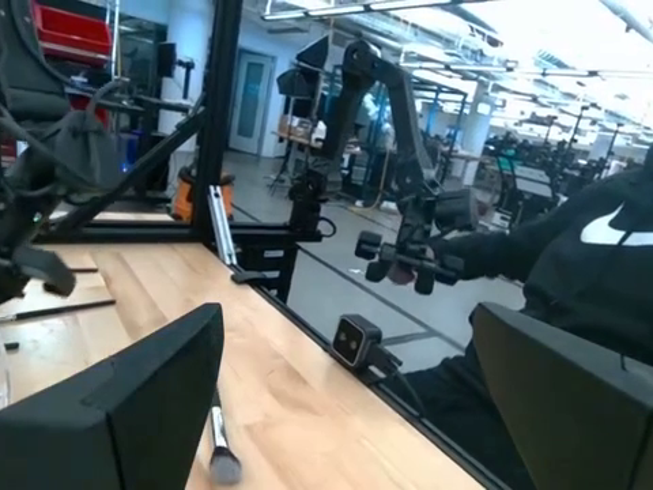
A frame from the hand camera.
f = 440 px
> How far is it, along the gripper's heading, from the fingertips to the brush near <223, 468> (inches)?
5.9 inches.
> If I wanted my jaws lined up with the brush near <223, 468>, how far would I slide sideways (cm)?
Best guess: 7.7 centimetres left.
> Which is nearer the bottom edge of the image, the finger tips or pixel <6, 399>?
Pixel <6, 399> is closer to the bottom edge than the finger tips.
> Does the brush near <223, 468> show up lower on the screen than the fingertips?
Yes.
